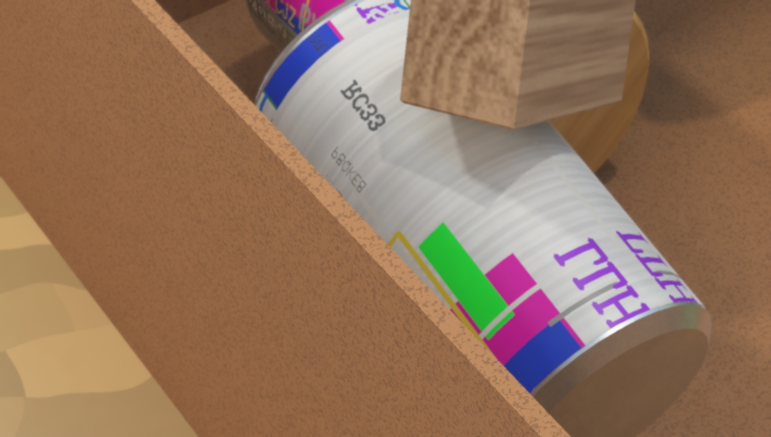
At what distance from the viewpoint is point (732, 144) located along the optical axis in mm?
615

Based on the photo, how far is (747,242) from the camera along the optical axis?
1.913 feet

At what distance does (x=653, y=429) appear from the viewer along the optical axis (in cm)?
53.5

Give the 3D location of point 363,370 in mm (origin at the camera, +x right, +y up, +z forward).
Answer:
(-5, -31, 391)

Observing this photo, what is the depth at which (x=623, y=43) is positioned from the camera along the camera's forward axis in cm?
48.3

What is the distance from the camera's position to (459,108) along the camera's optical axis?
45.3 cm

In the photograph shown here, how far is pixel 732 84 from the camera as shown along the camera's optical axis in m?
0.636

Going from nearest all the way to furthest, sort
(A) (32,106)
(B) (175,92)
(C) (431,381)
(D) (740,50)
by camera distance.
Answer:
(C) (431,381), (B) (175,92), (A) (32,106), (D) (740,50)

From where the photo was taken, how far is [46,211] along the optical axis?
59.5 cm

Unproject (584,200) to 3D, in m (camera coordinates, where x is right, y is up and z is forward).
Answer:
(0.048, 0.004, 0.466)

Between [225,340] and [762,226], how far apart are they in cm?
19.3

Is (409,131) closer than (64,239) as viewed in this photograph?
Yes

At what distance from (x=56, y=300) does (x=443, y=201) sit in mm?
175

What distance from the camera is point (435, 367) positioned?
35.3cm

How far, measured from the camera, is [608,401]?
1.515ft

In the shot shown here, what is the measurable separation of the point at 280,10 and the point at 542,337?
7.62 inches

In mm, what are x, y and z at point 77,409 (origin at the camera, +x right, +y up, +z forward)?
(-90, -55, 560)

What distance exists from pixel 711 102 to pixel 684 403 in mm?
129

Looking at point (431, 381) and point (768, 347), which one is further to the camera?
point (768, 347)

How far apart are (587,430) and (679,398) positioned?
0.264 feet

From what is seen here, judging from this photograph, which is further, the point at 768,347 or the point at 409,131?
the point at 768,347

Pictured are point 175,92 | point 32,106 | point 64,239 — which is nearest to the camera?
point 175,92
